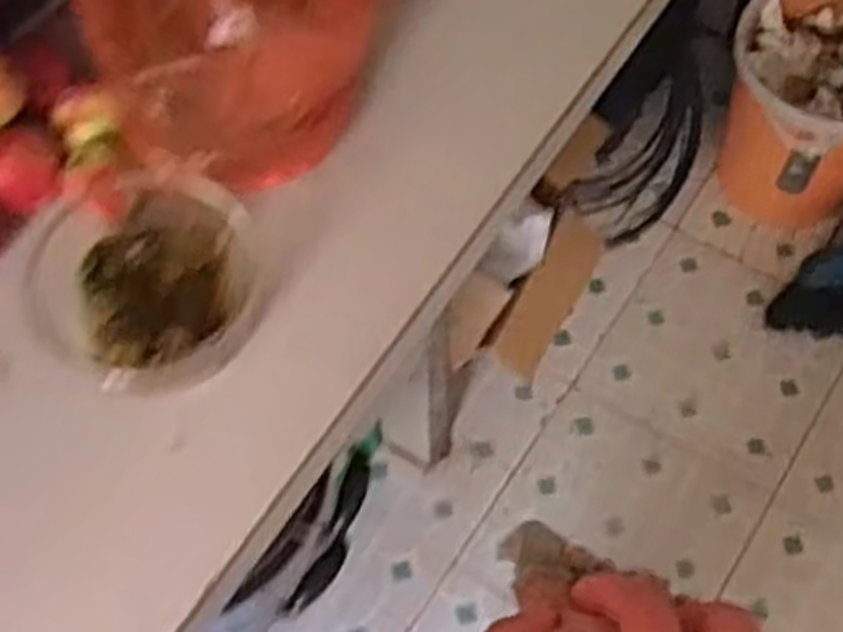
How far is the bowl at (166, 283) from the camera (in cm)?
69.4
